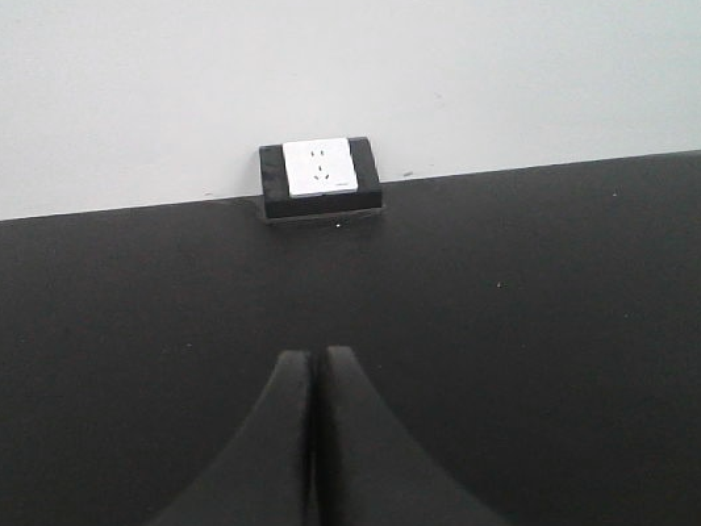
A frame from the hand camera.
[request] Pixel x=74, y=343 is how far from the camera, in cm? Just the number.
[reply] 55.8
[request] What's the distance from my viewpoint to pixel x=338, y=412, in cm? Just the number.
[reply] 9.9
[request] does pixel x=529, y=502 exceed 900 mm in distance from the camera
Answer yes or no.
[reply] No.
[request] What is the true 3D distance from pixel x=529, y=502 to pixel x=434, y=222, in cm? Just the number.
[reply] 40.9
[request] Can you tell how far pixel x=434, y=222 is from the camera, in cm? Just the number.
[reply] 76.1
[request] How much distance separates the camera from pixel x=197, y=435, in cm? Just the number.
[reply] 45.2
